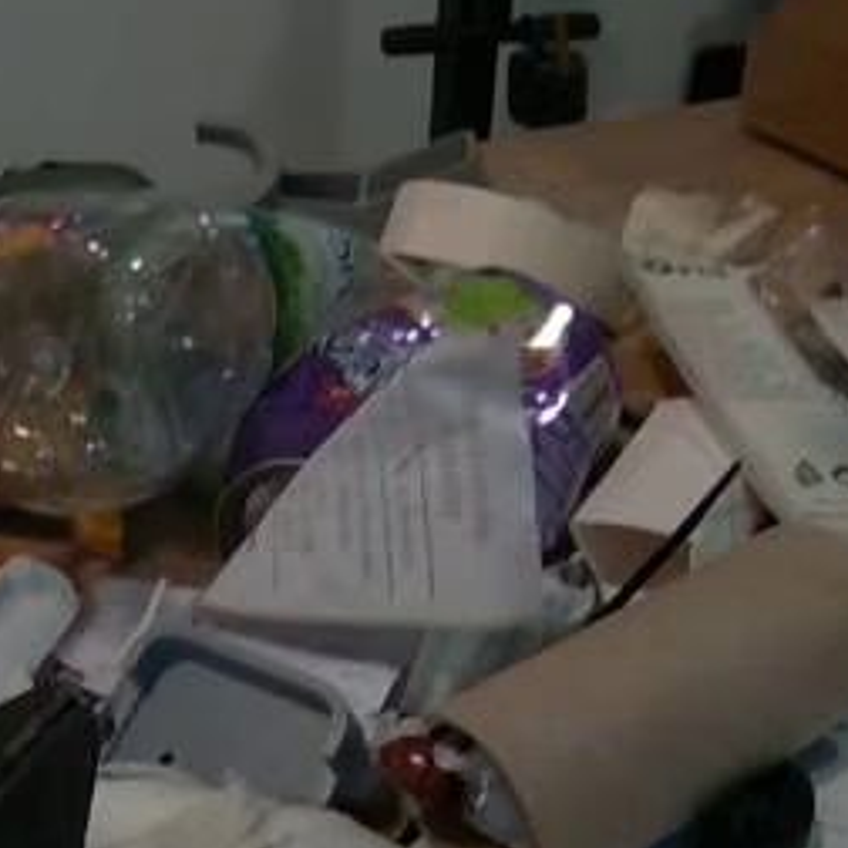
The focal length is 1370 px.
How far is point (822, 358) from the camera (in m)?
0.37
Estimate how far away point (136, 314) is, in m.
0.28
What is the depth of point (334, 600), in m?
0.26
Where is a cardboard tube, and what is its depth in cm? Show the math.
Pixel: (657, 708)
Edge pixels: (600, 624), (712, 795)
Apparent size = sqrt((712 - 600)^2 + (795 - 624)^2) = 204 px
True size: about 3.5 cm
Depth = focal length * true size / apparent size = 1370 * 3.5 / 204 = 23.5 cm
